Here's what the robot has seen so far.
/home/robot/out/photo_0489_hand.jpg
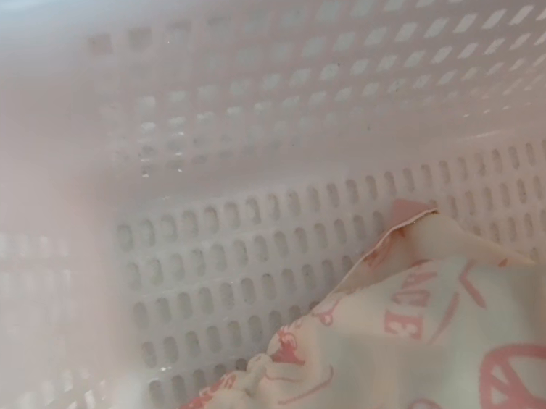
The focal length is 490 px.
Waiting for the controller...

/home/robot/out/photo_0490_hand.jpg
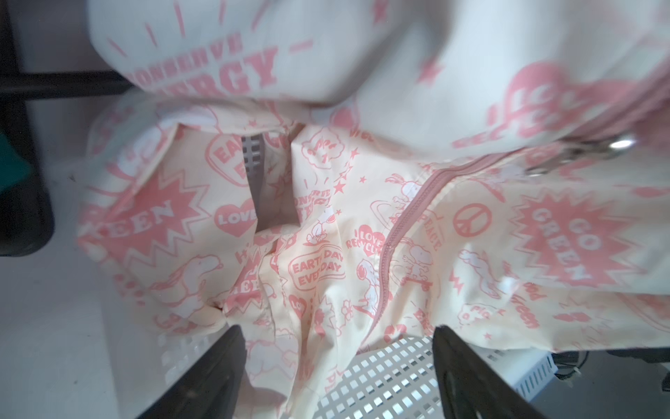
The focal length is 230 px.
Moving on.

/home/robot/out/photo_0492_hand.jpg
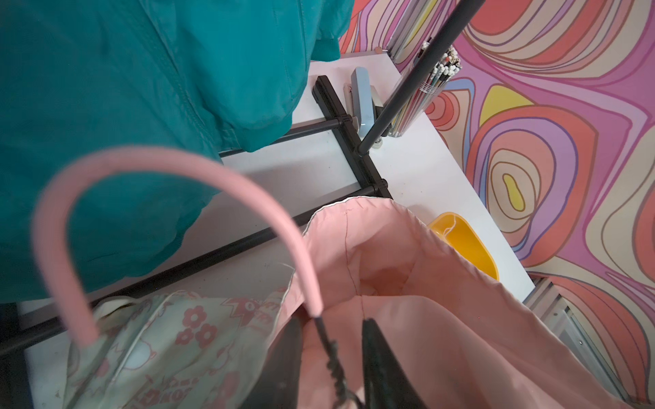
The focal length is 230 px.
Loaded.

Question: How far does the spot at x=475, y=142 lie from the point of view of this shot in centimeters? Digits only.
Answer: 61.4

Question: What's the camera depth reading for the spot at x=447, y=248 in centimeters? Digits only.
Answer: 21.7

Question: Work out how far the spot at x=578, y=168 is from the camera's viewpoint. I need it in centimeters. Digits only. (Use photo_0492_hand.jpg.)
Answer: 46.0

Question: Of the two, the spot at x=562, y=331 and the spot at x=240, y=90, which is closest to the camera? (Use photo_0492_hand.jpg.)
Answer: spot at x=240, y=90

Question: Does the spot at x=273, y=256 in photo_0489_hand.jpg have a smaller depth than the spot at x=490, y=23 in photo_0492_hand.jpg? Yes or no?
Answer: yes

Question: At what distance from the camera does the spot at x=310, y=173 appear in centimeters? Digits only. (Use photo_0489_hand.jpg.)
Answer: 23.0

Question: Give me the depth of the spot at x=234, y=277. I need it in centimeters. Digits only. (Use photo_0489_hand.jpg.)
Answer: 21.2

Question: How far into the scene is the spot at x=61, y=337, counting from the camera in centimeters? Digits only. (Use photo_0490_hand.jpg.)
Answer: 19.0

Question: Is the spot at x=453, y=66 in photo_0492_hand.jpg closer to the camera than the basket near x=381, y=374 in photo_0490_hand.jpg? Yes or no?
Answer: no

